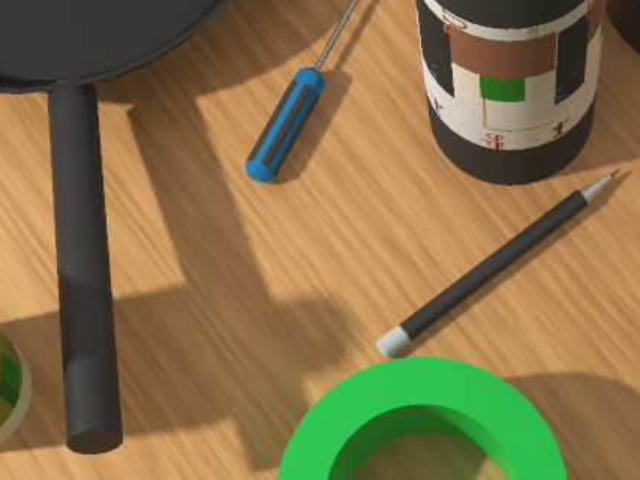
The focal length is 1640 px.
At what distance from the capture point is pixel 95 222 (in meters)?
0.693

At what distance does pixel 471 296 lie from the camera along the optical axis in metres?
0.721

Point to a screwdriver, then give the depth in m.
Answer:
[296, 107], 0.746 m

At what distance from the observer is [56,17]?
2.586 ft

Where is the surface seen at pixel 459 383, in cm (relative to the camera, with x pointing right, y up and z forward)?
(5.6, -5.8, 65.8)

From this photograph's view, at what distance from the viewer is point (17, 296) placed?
745mm

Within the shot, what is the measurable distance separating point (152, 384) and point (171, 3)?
0.185 metres

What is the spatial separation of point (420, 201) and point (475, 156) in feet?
0.123

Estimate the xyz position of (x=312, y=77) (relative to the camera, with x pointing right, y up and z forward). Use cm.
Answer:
(-0.3, 7.4, 75.1)

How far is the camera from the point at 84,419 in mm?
643

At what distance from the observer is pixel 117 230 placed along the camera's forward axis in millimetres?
751

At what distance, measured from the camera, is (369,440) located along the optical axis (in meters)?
0.682

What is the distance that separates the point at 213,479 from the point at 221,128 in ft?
0.537

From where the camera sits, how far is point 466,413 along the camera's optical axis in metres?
0.653
